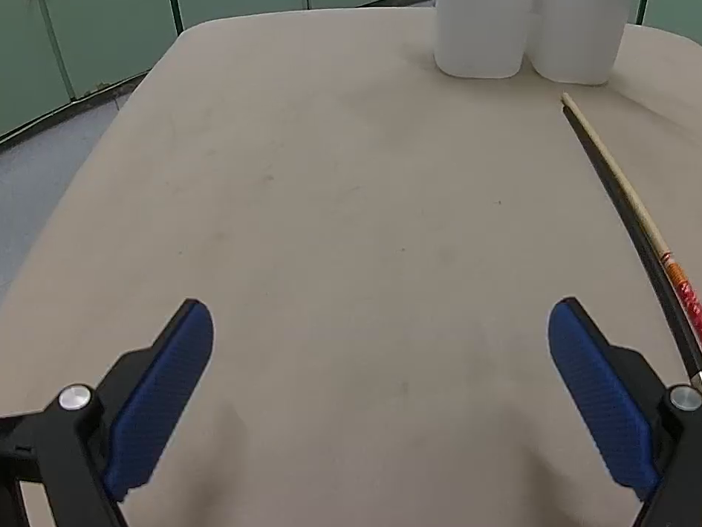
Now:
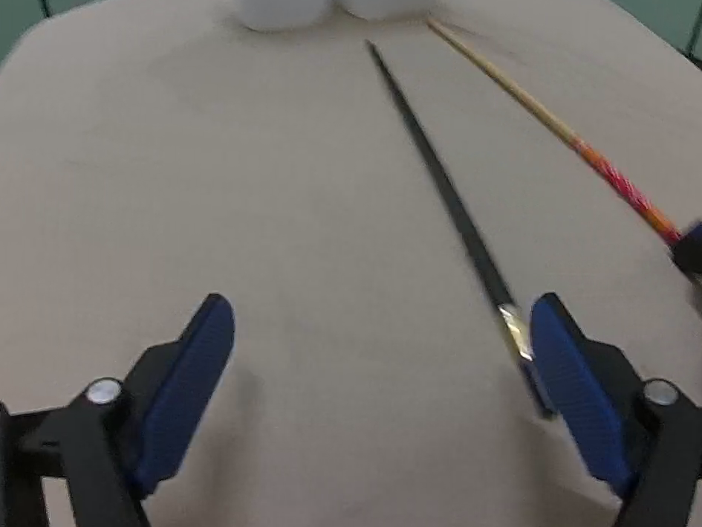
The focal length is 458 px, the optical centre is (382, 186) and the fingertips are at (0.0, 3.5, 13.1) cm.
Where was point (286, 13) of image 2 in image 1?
[484, 63]
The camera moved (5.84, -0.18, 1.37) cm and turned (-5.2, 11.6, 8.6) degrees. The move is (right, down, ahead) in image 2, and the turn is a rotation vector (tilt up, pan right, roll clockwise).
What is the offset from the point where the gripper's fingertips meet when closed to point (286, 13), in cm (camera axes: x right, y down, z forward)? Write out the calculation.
Same point in image 1: (484, 63)
Lens distortion: too large to triangulate
Depth by eye ≈ 29.4 cm
Right of the camera ≈ -6.6 cm
Down from the camera ≈ -11.8 cm
From the fingertips = (right, down, depth) − fingertips = (-6.6, -11.8, 29.4) − (0.0, 3.5, 13.1) = (-6.6, -15.3, 16.3) cm
Between the fingers? no
